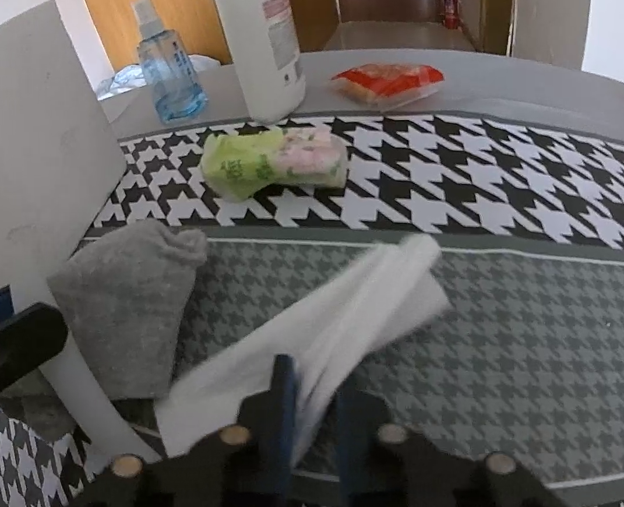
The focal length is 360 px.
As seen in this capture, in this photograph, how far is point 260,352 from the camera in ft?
0.42

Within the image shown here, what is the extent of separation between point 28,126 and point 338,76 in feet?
0.77

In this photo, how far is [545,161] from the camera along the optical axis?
189 millimetres

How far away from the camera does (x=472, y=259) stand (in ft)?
0.50

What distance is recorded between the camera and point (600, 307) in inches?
4.77

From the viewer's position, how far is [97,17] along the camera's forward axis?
41.91 inches

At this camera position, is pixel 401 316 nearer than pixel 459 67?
Yes

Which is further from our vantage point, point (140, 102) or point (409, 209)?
point (140, 102)

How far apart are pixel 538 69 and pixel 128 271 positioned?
406mm

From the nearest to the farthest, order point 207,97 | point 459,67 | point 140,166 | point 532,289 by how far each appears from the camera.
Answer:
point 532,289 → point 140,166 → point 459,67 → point 207,97

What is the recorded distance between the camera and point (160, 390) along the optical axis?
0.13m

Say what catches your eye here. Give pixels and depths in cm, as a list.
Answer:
- white sock (345,319): 11.9 cm
- pump bottle (256,23): 20.1 cm

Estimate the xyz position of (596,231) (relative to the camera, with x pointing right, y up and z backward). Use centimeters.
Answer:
(15.4, 1.5, -14.8)

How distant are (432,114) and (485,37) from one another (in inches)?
100.63

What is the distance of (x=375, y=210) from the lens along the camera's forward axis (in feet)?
0.59

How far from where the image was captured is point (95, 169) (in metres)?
0.23

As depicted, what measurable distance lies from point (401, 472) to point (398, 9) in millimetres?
3786

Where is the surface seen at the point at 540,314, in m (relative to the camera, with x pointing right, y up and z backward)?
(0.096, -0.024, -0.127)
